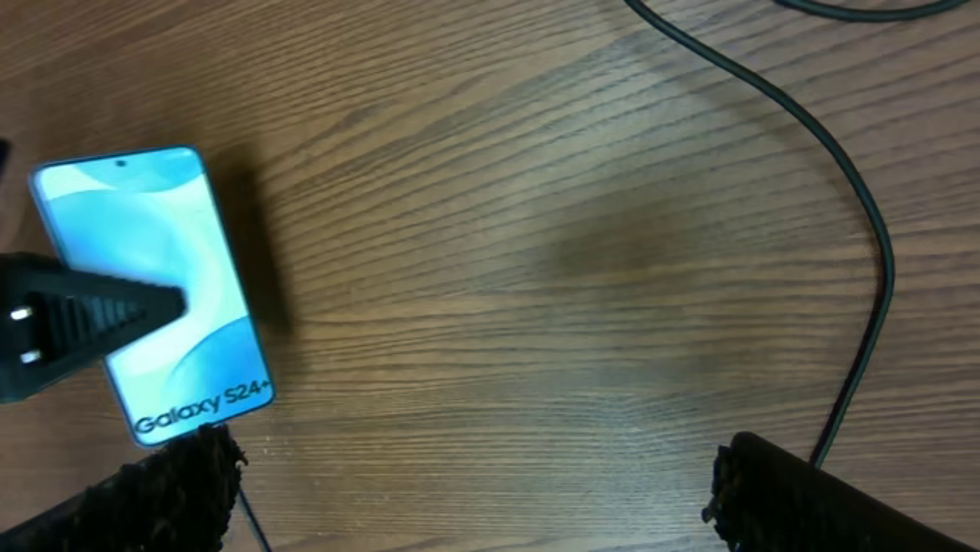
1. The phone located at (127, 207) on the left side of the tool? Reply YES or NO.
YES.
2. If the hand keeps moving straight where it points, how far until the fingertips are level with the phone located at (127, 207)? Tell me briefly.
The gripper's remaining advance to be level with the phone located at (127, 207) is 0.184 m.
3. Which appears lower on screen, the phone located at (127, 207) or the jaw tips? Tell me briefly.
In the shot, the jaw tips appear lower than the phone located at (127, 207).
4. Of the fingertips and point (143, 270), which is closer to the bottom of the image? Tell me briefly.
The fingertips are nearer the bottom of the image than point (143, 270).
